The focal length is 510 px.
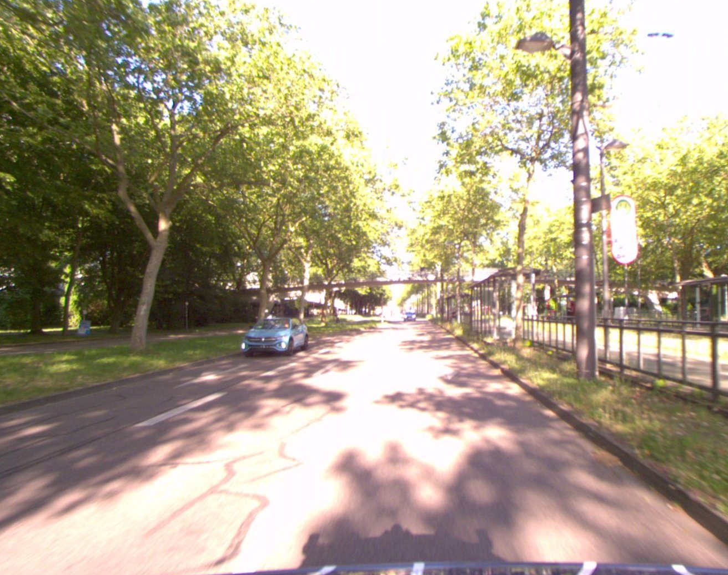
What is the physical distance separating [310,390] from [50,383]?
5973 millimetres

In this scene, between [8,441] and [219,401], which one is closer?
[8,441]

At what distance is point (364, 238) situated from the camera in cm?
4403

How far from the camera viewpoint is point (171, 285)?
37381 millimetres

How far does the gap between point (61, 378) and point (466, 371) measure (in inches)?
389

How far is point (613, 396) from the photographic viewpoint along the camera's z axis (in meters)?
7.64

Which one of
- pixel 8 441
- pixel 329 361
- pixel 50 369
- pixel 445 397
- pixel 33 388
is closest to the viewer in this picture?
pixel 8 441

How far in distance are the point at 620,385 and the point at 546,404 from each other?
4.49 ft

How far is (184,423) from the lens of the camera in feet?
27.8

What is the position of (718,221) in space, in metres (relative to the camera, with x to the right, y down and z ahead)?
(20.49, -3.79, 27.07)

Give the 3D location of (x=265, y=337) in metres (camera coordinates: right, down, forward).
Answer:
(-3.49, 1.88, 19.24)

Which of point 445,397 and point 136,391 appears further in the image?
point 136,391

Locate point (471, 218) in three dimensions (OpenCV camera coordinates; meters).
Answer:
(6.25, -3.84, 28.17)

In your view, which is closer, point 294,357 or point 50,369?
point 50,369

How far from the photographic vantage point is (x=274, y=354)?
19.2 metres

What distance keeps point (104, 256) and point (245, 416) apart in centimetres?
2767

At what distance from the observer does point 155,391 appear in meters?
12.3

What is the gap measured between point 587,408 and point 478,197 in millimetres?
20534

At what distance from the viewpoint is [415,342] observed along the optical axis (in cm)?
2551

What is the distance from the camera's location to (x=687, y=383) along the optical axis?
614cm

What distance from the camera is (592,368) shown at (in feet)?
26.6

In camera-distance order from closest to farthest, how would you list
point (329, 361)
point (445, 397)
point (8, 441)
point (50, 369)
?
point (8, 441), point (445, 397), point (50, 369), point (329, 361)

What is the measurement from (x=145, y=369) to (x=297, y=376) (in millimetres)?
4290
